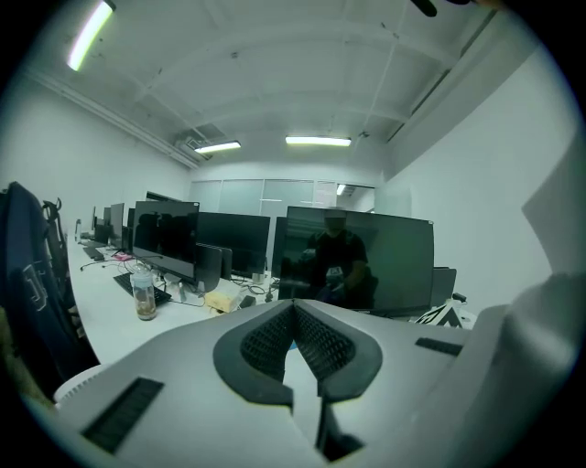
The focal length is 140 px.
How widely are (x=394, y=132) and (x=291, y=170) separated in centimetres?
276.0

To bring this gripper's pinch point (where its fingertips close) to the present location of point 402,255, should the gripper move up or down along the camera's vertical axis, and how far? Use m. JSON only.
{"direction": "down", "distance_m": 0.035}

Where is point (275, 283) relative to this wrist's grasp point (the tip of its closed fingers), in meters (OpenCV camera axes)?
(-0.145, 0.326, 0.877)

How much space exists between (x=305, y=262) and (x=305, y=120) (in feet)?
11.74

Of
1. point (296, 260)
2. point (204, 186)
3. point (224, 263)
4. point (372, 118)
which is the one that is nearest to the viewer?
point (296, 260)

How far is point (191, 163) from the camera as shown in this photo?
3.45 m

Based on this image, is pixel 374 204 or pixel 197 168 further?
pixel 197 168

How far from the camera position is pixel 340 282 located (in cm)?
46.3

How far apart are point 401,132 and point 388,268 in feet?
12.10

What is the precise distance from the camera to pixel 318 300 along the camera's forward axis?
46.2 centimetres

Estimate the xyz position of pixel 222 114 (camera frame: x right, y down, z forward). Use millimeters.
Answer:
(-1622, -2722, 2401)

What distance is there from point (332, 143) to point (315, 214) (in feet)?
8.65

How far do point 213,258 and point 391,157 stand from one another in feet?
13.74

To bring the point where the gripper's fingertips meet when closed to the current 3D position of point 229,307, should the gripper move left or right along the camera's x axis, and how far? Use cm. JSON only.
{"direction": "left", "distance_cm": 29.4}

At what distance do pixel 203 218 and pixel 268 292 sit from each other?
0.77 metres

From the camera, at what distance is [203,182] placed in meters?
3.73

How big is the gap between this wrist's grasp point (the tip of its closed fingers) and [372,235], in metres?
0.47

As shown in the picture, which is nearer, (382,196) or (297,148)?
(382,196)

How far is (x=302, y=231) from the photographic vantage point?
505 millimetres

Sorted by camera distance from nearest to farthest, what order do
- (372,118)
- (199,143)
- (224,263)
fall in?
1. (224,263)
2. (372,118)
3. (199,143)

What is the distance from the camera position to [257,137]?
3.40 metres

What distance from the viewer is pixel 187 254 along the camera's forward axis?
1.900ft

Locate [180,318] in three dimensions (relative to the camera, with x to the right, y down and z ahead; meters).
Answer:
(-0.453, 0.346, 0.412)

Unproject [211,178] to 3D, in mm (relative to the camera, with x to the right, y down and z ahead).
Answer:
(-2456, -1635, 3669)

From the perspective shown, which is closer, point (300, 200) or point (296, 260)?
point (296, 260)

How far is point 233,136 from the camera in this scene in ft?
11.30

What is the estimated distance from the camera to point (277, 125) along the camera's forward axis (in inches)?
117.24
